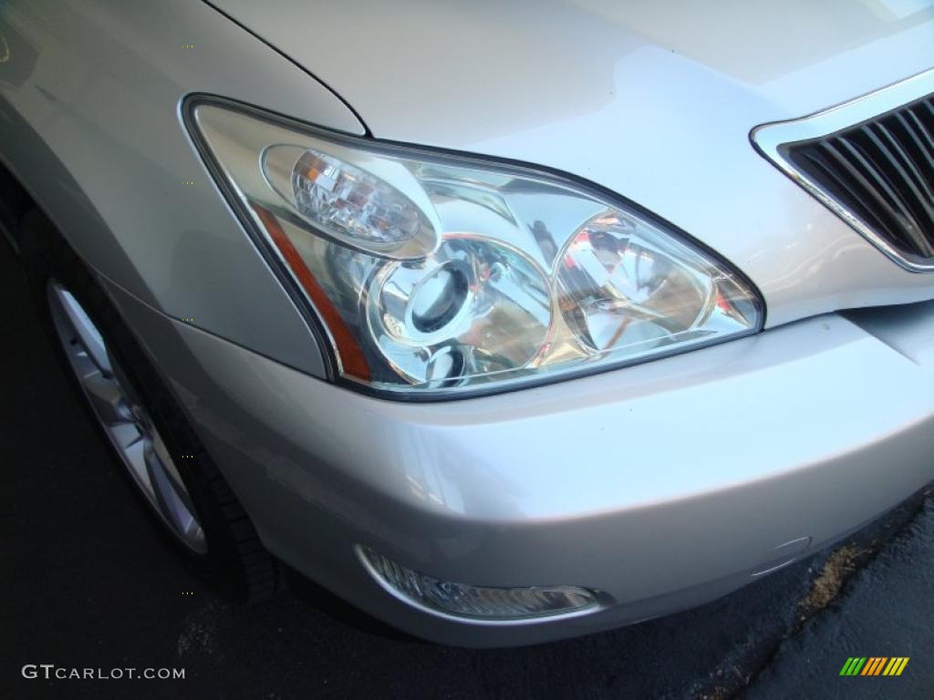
Which one is closer up, the front wheel located at (145, 420) or the clear headlight cover located at (469, 262)?
a. the front wheel b. the clear headlight cover

b

Roughly how long would you say the black tire located at (197, 472) is?
a. 1.1 ft b. 0.6 ft c. 0.3 ft d. 2.0 ft

d

How long is the front wheel located at (145, 420)?
a. 2.1 ft b. 0.3 ft c. 1.2 ft d. 0.6 ft

a

The black tire located at (197, 472) is how far from the clear headlight cover located at (469, 262)?
a. 1.6 ft b. 0.4 ft c. 0.8 ft d. 0.2 ft

a

